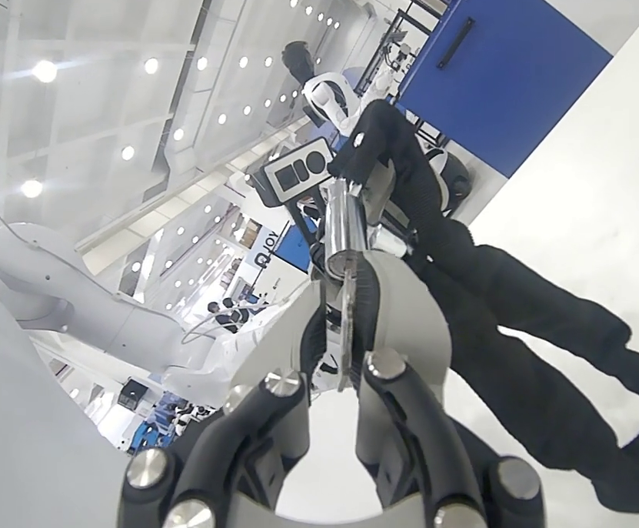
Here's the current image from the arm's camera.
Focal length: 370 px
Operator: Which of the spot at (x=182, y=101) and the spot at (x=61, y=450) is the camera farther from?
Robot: the spot at (x=182, y=101)
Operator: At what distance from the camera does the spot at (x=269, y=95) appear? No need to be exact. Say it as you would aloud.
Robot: five hundred ninety-seven centimetres
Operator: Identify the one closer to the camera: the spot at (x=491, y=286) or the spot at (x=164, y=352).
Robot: the spot at (x=491, y=286)
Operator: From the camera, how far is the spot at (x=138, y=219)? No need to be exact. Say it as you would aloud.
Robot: five hundred nineteen centimetres
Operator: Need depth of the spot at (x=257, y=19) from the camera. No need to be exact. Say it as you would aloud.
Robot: five hundred forty-eight centimetres
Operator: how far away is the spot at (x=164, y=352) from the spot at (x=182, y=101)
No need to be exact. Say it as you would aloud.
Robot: five hundred fifty-five centimetres
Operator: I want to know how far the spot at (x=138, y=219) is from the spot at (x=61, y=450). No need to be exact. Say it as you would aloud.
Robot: five hundred forty-four centimetres
